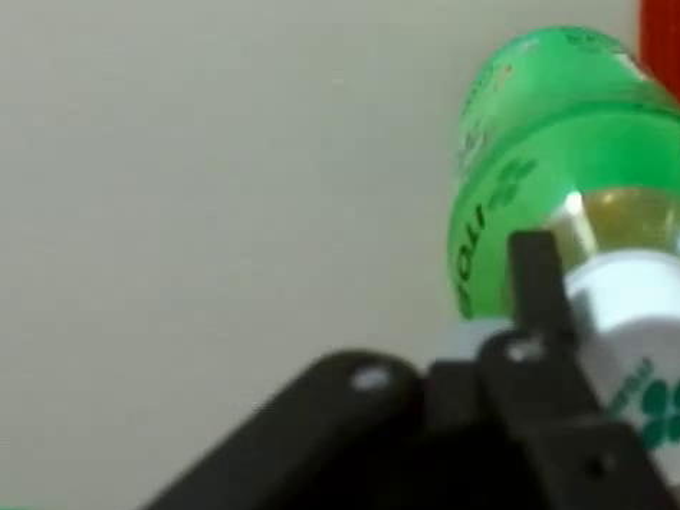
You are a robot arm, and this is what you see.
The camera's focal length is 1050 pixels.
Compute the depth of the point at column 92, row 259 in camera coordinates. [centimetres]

41.0 centimetres

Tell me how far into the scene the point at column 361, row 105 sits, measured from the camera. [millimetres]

373 millimetres

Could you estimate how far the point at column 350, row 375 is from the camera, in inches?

4.7 inches

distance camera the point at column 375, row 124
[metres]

0.374 metres

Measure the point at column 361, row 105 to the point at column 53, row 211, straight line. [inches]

4.8 inches

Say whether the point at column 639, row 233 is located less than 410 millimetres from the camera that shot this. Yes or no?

yes

